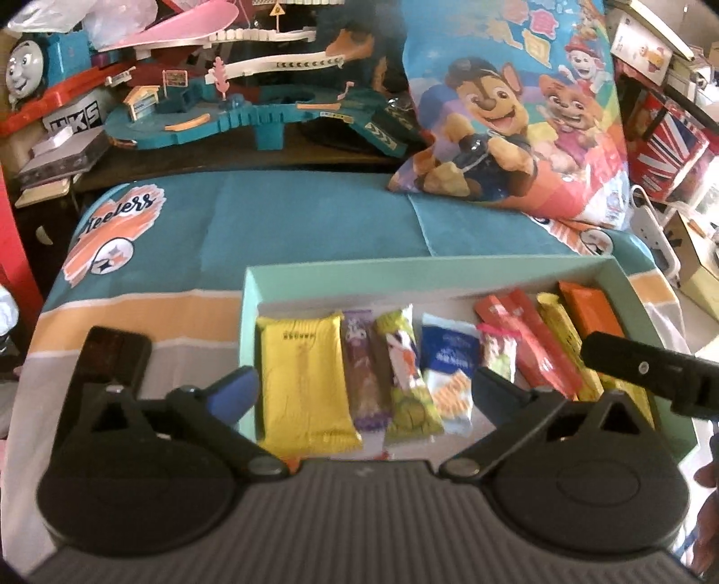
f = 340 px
Query: Tell me how far into the scene point x=490, y=347 sits, measured from the camera. Measure in inches. Reply in plain English.
Result: Depth: 10.0 inches.
Query: distance camera the yellow-green packet @ x=405, y=373
Measure in inches. Reply in plain English.
Result: That's 8.7 inches.
Query: Taking depth into account, what's the distance between the mint-green box @ x=405, y=273 and the big cartoon-dog snack bag @ x=508, y=112? Measure in inches. Reply in plain English.
Result: About 11.1 inches, straight-line.
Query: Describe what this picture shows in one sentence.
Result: A black gripper reaches toward an open pale-green box of colourful snack packets on a cloth-covered surface, with a phone to the left and a cartoon-dog bag and a toy track set behind.
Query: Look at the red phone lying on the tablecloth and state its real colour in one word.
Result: Black
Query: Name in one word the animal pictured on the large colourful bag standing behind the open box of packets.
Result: Dog
Query: Let me know the depth of point x=495, y=56. Measure in inches. Reply in plain English.
Result: That's 14.8 inches.
